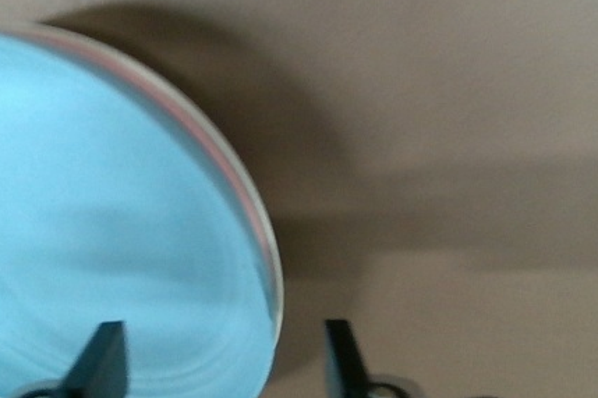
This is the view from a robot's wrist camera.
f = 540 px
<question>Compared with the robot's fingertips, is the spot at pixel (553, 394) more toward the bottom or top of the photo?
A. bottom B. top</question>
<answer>A</answer>
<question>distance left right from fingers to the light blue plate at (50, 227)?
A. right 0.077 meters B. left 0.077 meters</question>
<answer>B</answer>
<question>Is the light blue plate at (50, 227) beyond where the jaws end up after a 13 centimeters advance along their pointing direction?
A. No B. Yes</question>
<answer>A</answer>
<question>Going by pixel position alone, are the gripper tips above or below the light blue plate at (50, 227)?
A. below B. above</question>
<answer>A</answer>
